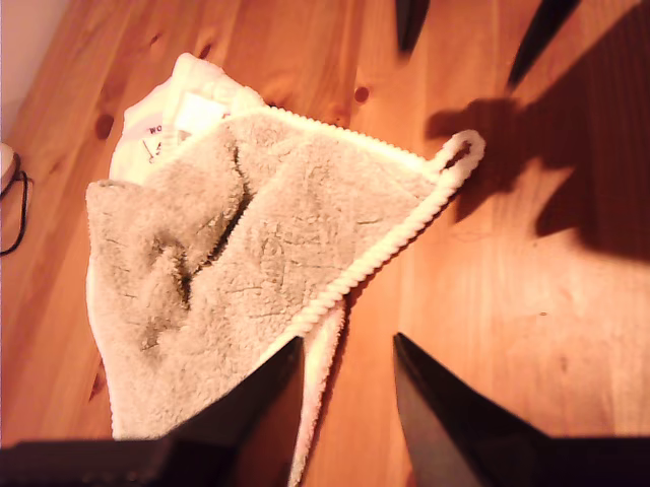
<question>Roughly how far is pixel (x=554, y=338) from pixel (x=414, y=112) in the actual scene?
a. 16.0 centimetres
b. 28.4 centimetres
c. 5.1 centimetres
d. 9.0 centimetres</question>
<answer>a</answer>
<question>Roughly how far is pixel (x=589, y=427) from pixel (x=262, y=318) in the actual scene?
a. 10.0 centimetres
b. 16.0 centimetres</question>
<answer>b</answer>
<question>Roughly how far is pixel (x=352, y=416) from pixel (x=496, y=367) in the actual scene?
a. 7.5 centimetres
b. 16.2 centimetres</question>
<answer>a</answer>
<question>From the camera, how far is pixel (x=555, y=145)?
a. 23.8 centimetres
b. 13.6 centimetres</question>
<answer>a</answer>
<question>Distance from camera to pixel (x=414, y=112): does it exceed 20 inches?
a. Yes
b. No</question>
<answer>b</answer>
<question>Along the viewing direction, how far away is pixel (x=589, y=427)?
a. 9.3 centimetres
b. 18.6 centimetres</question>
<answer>b</answer>
